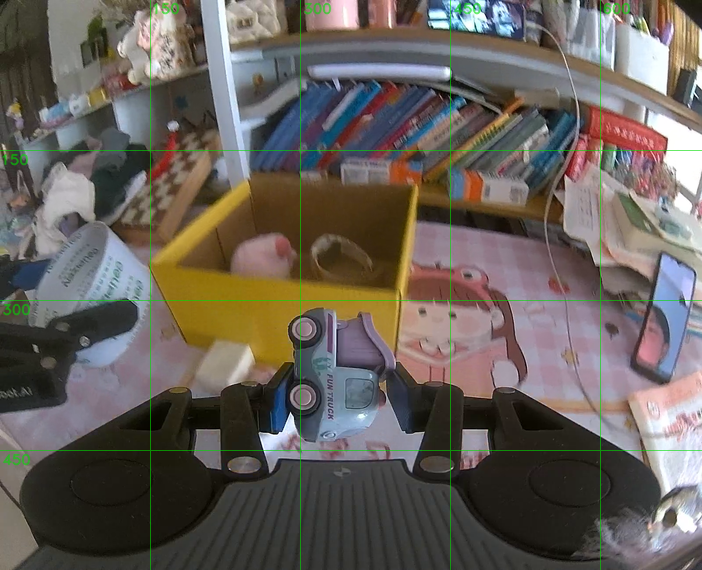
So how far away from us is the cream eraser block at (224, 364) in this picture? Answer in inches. about 11.6 inches
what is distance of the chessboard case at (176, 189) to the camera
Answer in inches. about 21.0 inches
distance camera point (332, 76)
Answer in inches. about 16.0 inches
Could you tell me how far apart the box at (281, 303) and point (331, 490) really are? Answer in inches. about 8.4 inches
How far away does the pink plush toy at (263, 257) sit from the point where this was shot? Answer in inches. about 13.9 inches
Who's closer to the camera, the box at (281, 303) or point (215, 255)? the box at (281, 303)
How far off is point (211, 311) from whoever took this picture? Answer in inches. about 11.4 inches
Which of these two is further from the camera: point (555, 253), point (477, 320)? point (555, 253)
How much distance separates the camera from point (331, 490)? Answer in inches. about 2.0 inches
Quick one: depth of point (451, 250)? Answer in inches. about 18.7 inches
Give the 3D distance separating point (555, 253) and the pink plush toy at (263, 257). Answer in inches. about 17.9 inches
